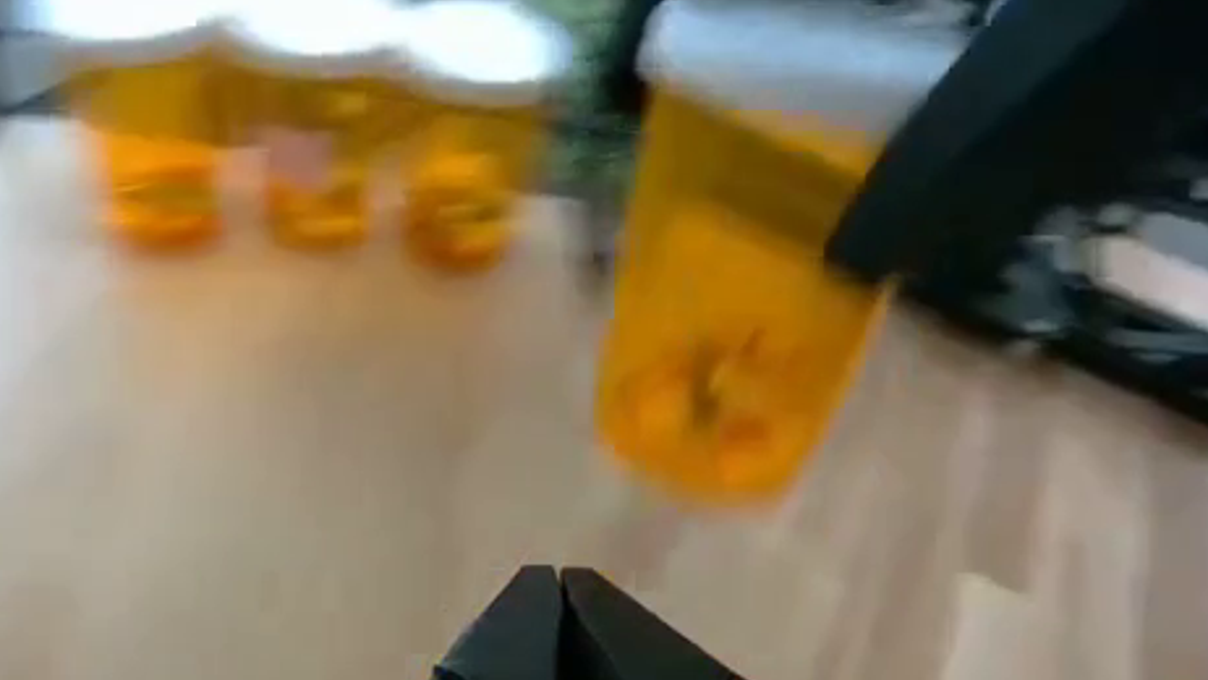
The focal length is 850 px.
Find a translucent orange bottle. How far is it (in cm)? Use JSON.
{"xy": [788, 74], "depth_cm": 13.4}
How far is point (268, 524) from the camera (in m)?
0.21
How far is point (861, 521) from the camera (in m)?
0.42
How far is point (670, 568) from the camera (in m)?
0.39
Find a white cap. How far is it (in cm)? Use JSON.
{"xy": [479, 53], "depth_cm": 21.7}
